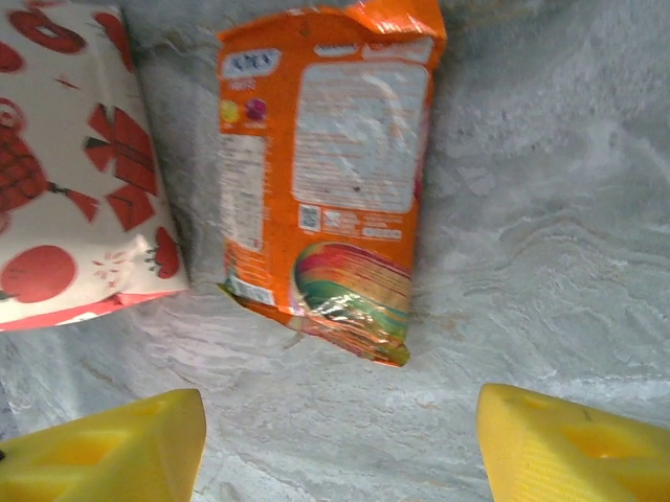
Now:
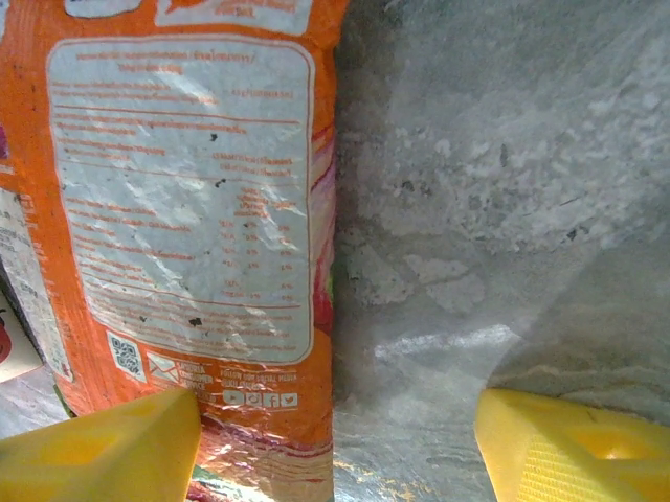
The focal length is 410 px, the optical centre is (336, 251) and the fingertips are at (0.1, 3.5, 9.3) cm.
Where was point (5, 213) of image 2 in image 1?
[247, 151]
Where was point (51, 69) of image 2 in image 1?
[306, 76]
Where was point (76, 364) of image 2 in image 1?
[267, 235]
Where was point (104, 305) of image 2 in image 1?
[304, 188]
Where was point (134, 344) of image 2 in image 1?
[317, 207]
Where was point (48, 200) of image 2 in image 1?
[285, 136]
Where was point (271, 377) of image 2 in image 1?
[390, 219]
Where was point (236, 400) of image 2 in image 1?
[369, 233]
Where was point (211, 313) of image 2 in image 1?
[366, 183]
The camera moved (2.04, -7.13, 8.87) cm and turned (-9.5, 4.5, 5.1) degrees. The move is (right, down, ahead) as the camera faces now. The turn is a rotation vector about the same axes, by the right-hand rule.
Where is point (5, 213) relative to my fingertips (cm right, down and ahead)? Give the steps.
In image 1: (247, 151)
Lens distortion: small
With the camera's turn undone = (247, 151) rotated by (9.5, -4.5, -5.1) degrees = (194, 83)
Parallax in x = 194 - 5 = 189 px
Pixels from centre = 194 - 336 = -142 px
Depth = (focal length * move right - pixels from centre * move ahead) / parallax = (410 * 2.04 - (-142) * 8.87) / 189 = (836.4 - (-1259.54)) / 189 = 2095.94 / 189 = 11.1 cm
Right of the camera = (x - centre x) * depth / focal length = (5 - 336) * 11.1 / 410 = -9.0 cm
Down from the camera = (y - centre y) * depth / focal length = (213 - 251) * 11.1 / 410 = -1.0 cm
Offset = (right, down, depth) - fingertips = (-9.0, -1.0, 11.1) - (0.1, 3.5, 9.3) = (-9.1, -4.5, 1.8) cm
Between the fingers? no
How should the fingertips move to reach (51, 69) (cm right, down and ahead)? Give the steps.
In image 1: (306, 76)
Lens distortion: small
With the camera's turn undone = (306, 76) rotated by (9.5, -4.5, -5.1) degrees = (249, -8)
Parallax in x = 249 - 51 = 198 px
Pixels from centre = 249 - 336 = -87 px
Depth = (focal length * move right - pixels from centre * move ahead) / parallax = (410 * 2.04 - (-87) * 8.87) / 198 = (836.4 - (-771.69)) / 198 = 1608.09 / 198 = 8.1 cm
Right of the camera = (x - centre x) * depth / focal length = (51 - 336) * 8.1 / 410 = -5.6 cm
Down from the camera = (y - centre y) * depth / focal length = (69 - 251) * 8.1 / 410 = -3.6 cm
Offset = (right, down, depth) - fingertips = (-5.6, -3.6, 8.1) - (0.1, 3.5, 9.3) = (-5.7, -7.1, -1.2) cm
Between the fingers? no
